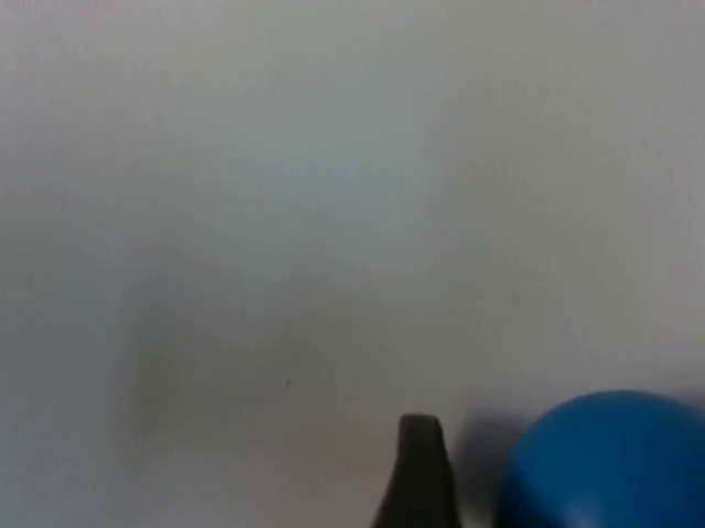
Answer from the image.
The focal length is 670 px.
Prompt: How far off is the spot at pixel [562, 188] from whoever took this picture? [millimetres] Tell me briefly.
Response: Roughly 126 mm.

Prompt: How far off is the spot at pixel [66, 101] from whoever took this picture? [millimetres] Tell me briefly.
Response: Roughly 134 mm.

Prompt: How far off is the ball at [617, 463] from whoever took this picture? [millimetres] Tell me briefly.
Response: Roughly 96 mm.

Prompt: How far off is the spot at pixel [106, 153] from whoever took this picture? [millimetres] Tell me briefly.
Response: Roughly 135 mm.

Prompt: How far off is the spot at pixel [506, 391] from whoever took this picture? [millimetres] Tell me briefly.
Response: Roughly 133 mm.

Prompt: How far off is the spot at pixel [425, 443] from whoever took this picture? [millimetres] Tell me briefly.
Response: Roughly 104 mm.

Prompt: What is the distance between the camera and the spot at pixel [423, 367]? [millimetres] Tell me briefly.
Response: I'd say 134 mm.

